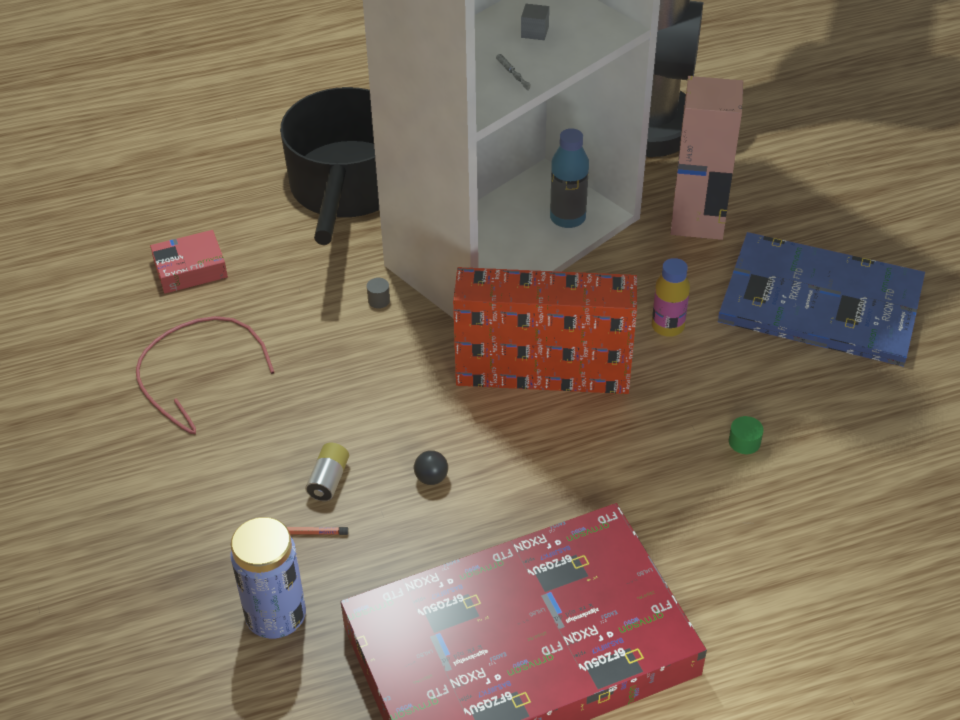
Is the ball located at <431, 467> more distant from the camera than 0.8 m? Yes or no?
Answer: yes
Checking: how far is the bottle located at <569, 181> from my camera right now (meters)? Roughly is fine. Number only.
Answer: 1.9
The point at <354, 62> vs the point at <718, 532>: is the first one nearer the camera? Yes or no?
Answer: no
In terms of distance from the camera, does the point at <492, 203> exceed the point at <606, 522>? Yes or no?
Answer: yes
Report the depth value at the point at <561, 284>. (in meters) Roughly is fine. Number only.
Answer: 1.7
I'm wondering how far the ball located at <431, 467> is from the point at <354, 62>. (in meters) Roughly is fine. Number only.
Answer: 0.8
